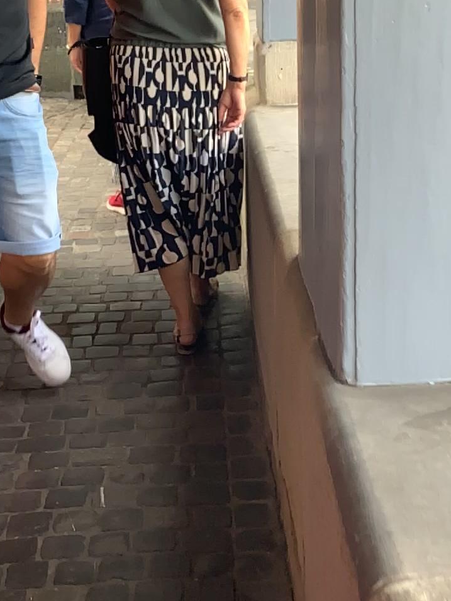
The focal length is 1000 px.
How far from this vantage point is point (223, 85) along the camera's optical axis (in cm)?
303

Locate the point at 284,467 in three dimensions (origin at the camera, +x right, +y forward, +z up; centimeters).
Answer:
(9, 162, -26)

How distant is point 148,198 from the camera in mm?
3136

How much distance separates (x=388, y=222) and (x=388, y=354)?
0.20 meters

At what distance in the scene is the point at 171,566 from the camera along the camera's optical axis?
2.26 meters

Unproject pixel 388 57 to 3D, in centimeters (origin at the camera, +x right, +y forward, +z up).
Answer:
(22, 131, 32)

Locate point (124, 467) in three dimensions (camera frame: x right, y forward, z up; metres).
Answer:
(-0.26, 2.63, -0.42)

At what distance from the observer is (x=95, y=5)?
293 centimetres

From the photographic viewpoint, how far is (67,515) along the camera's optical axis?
2.44 meters

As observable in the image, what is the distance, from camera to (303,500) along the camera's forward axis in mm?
1482

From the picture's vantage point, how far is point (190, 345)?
332 cm

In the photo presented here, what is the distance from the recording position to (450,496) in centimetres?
121

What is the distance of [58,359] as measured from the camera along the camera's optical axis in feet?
9.99
